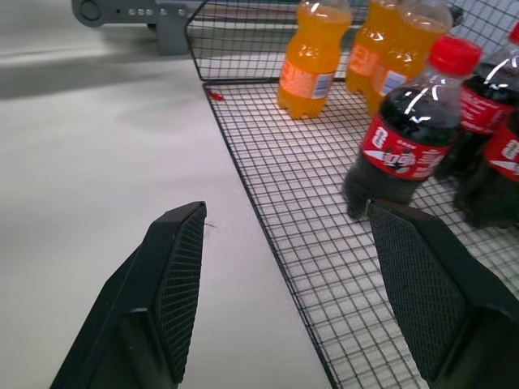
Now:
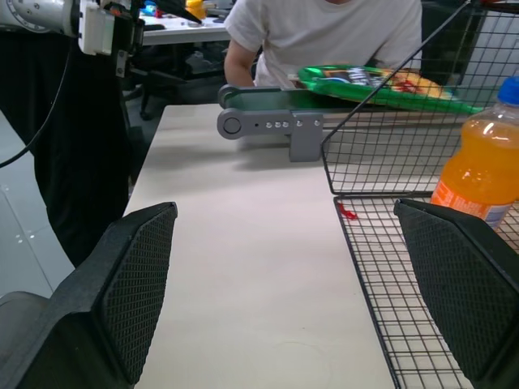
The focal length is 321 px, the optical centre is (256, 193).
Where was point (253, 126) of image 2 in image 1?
[114, 12]
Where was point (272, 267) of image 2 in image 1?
[150, 141]
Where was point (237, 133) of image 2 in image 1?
[97, 20]
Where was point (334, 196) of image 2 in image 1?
[203, 82]
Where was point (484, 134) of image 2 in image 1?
[312, 12]
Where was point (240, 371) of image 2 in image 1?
[131, 215]
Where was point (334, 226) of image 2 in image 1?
[204, 106]
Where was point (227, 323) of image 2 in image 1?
[114, 185]
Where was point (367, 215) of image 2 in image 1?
[233, 98]
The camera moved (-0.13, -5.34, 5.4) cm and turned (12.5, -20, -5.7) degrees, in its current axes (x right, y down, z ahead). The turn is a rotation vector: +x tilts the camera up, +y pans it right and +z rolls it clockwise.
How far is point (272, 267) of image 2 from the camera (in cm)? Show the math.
Same point in image 1: (150, 141)
Lens distortion: small
With the camera's turn undone = (150, 141) rotated by (-12.5, 20, 5.7) degrees = (268, 209)
Disparity in y = 209 - 267 = -58 px
Pixels from centre = 209 - 193 = 16 px
Depth = (focal length * move down - pixels from centre * move ahead) / disparity = (321 * (-5.34) - 16 * 5.4) / (-58) = (-1714.14 - 86.4) / (-58) = -1800.54 / (-58) = 31.0 cm
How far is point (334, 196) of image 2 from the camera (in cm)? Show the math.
Same point in image 1: (203, 82)
Lens distortion: small
With the camera's turn undone = (203, 82) rotated by (-12.5, 20, 5.7) degrees = (324, 157)
Disparity in y = 157 - 196 = -39 px
Pixels from centre = 157 - 193 = -36 px
Depth = (focal length * move down - pixels from centre * move ahead) / disparity = (321 * (-5.34) - (-36) * 5.4) / (-39) = (-1714.14 - (-194.4)) / (-39) = -1519.74 / (-39) = 39.0 cm
